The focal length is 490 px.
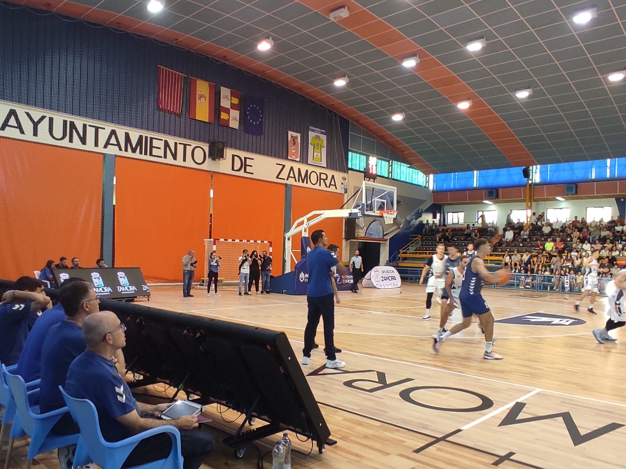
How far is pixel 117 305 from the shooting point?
469 centimetres

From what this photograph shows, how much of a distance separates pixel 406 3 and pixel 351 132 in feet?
39.1

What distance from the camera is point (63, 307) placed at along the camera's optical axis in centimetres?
309

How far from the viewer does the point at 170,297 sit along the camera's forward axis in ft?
49.9

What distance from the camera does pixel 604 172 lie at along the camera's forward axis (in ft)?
85.4

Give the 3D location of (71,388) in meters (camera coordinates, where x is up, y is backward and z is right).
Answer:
(-0.82, -2.58, -1.28)

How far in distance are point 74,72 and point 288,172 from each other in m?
9.32

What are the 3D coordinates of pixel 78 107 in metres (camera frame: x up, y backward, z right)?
(4.03, -15.82, -7.45)

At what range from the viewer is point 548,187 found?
1098 inches

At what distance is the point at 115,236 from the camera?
54.2 ft

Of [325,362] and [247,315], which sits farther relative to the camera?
[247,315]

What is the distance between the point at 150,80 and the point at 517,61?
40.9 ft

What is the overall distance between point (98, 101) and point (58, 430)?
15.4m

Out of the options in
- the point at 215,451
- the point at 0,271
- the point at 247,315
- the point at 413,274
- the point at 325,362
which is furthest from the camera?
the point at 413,274

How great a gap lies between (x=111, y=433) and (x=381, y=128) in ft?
78.3

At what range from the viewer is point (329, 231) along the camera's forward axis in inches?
963

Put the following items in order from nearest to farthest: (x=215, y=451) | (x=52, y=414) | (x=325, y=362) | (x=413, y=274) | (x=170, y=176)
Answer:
(x=52, y=414) → (x=215, y=451) → (x=325, y=362) → (x=170, y=176) → (x=413, y=274)

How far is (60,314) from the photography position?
3.40m

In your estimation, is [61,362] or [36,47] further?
[36,47]

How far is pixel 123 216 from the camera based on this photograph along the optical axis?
16.8m

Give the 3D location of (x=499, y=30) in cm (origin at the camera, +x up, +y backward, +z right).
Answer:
(596, -1472, 547)

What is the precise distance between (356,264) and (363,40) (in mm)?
8798

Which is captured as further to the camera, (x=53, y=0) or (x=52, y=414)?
(x=53, y=0)
